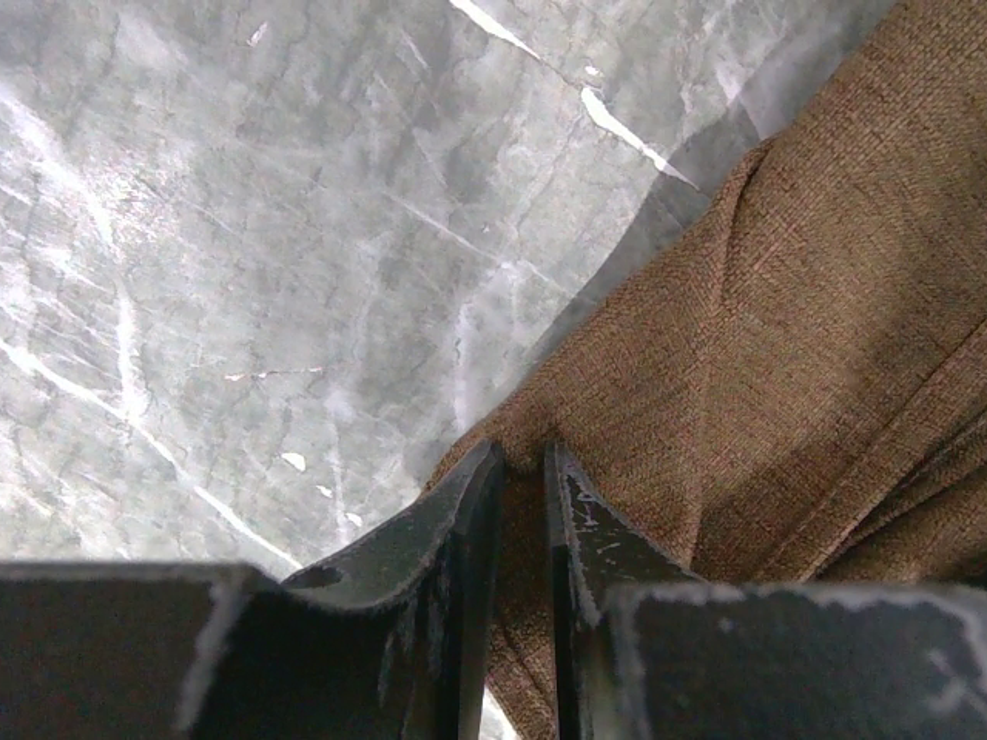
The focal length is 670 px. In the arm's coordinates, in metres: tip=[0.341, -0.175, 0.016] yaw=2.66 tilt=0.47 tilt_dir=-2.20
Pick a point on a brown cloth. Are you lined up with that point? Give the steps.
Brown cloth: pixel (879, 392)
Spot straight below the gripper: (521, 452)
Offset right in the image: about 0.077 m
Offset up in the image: about 0.015 m
Image right, in the arm's axes = (cos(yaw), sin(yaw)) = (cos(2.66), sin(2.66)) = (-0.886, 0.463)
Image up, in the arm's axes = (-sin(yaw), cos(yaw)) = (-0.463, -0.886)
Move = offset right * image right + offset up * image up = 0.077 * (-0.886, 0.463) + 0.015 * (-0.463, -0.886) = (-0.075, 0.022) m
New position = tip + move = (0.341, -0.175) + (-0.075, 0.022) = (0.266, -0.153) m
Distance to move = sqrt((-0.075)^2 + 0.022^2) = 0.078 m
Lined up (within 0.02 m)? 0.078 >= 0.02, so no
